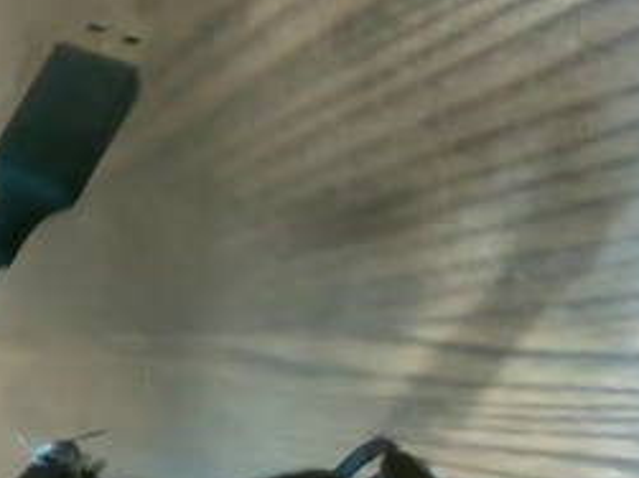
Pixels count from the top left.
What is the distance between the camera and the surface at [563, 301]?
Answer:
203 millimeters
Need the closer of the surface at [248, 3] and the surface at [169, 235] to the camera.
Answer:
the surface at [248, 3]
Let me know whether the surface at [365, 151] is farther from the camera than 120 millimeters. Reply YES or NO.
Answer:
YES
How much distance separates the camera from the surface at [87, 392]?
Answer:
373 millimeters
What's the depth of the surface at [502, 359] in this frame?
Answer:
222 millimeters
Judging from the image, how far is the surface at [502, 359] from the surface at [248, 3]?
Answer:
116 millimeters
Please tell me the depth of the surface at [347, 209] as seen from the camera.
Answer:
231 millimeters
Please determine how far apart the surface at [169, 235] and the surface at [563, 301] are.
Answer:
137 millimeters
